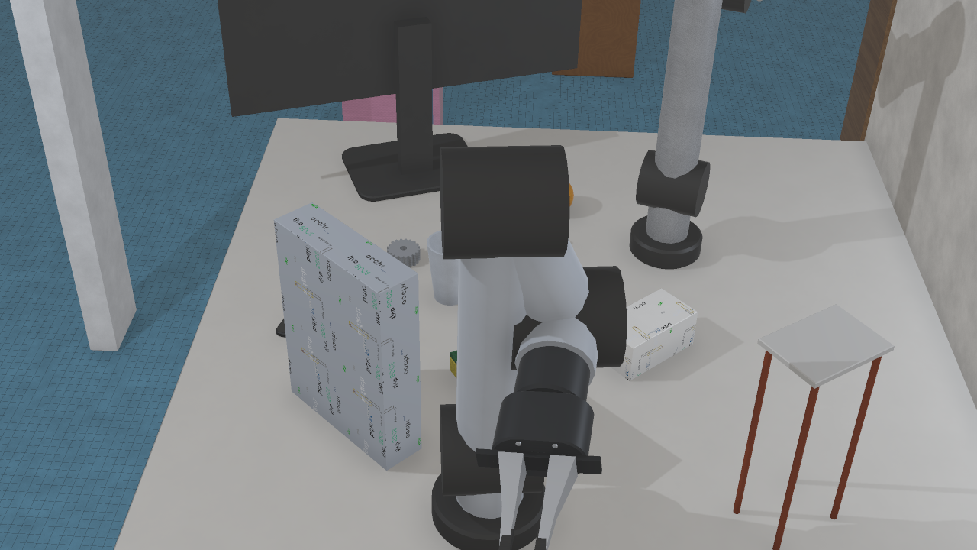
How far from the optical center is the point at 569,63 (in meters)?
2.057

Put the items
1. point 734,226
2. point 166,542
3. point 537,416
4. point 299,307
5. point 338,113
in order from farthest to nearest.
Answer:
point 338,113, point 734,226, point 299,307, point 166,542, point 537,416

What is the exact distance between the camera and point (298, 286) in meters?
1.473

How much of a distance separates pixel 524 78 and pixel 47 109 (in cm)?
197.3

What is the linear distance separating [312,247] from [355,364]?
152 millimetres

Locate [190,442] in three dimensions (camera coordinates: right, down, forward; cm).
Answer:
(-38.0, 21.3, 153.4)

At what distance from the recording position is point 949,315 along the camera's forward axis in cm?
172.9

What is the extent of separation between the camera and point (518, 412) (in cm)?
112.2

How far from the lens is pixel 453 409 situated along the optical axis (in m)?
1.363

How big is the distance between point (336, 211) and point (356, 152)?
0.173 metres

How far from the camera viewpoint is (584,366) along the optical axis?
1.170m

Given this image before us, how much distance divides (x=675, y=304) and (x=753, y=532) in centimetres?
37.2

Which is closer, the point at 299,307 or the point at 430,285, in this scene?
the point at 299,307

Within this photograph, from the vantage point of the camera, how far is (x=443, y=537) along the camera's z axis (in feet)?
4.626

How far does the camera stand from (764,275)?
184.8cm

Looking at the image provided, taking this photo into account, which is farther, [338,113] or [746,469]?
[338,113]

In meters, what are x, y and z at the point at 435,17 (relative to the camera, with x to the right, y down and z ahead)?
(-0.085, -0.412, 1.923)
